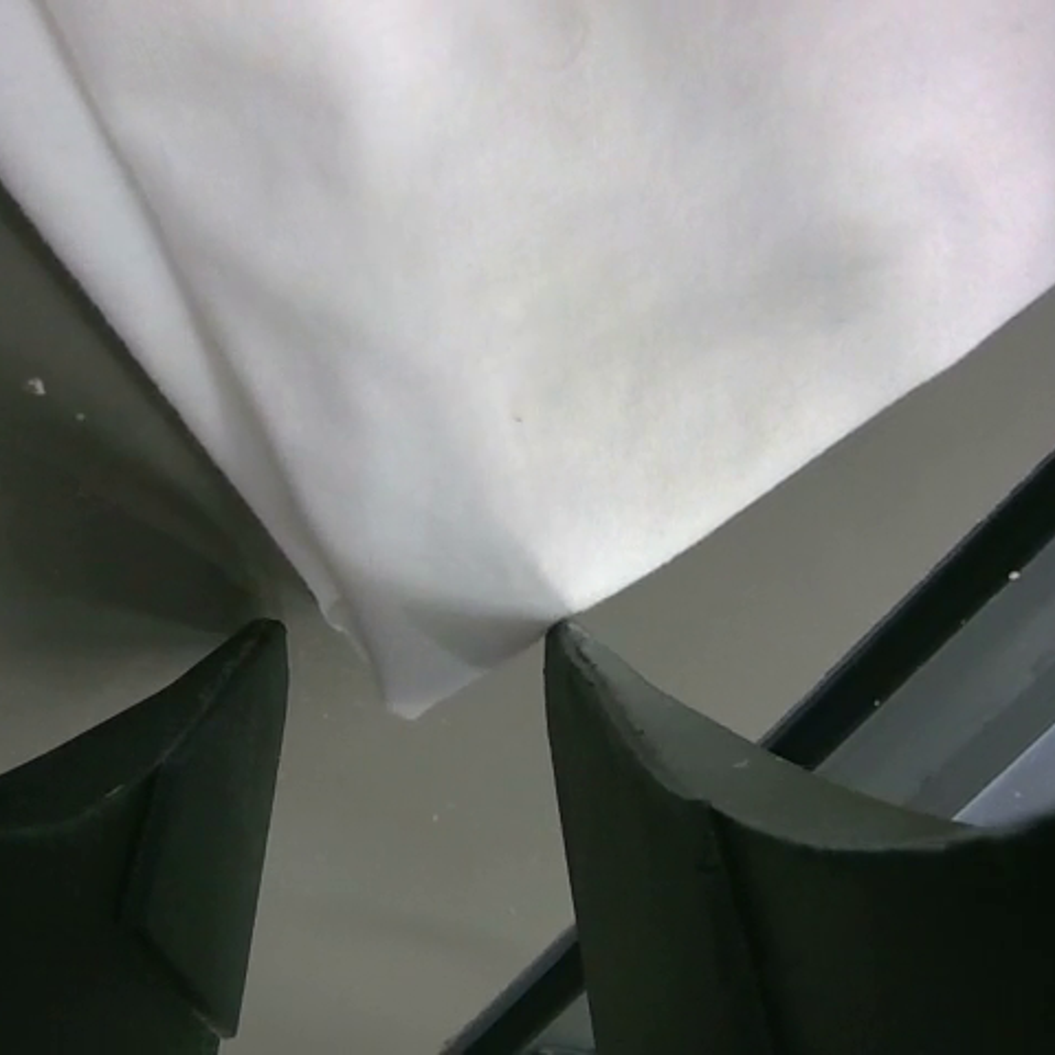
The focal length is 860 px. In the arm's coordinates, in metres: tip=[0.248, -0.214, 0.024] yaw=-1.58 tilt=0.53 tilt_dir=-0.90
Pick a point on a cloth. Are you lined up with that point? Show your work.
Cloth: pixel (502, 286)
Where the gripper would land: (414, 639)
Error right in the picture: about 0.018 m
Error up in the picture: about 0.057 m
Picture right, in the arm's axes = (cos(yaw), sin(yaw)) = (cos(-1.58), sin(-1.58)) = (-0.009, -1.000)
Picture up, in the arm's axes = (-sin(yaw), cos(yaw)) = (1.000, -0.009)
Move = error right * picture right + error up * picture up = 0.018 * (-0.009, -1.000) + 0.057 * (1.000, -0.009) = (0.057, -0.019) m
New position = tip + move = (0.248, -0.214) + (0.057, -0.019) = (0.305, -0.233) m
Distance to move = sqrt(0.057^2 + (-0.019)^2) = 0.060 m
Lined up (within 0.02 m)? 0.060 >= 0.02, so no
